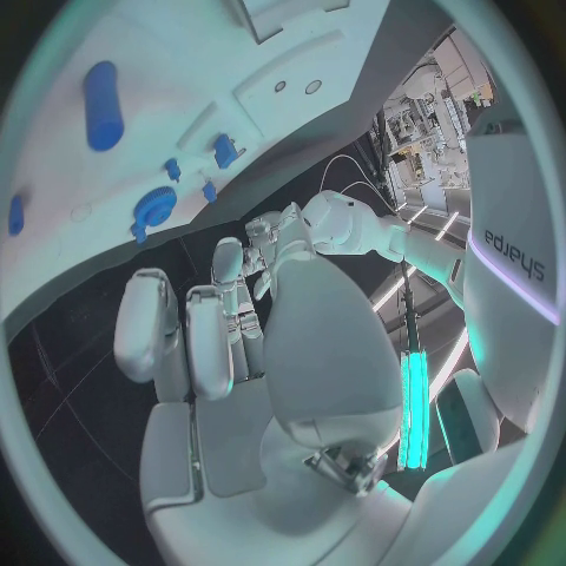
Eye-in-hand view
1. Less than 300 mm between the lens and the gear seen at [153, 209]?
Yes.
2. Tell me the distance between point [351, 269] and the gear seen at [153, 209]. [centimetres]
138.2 cm.
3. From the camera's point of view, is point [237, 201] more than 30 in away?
No.
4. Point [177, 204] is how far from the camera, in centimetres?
22.3 cm.
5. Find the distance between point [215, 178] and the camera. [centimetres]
23.9 cm.
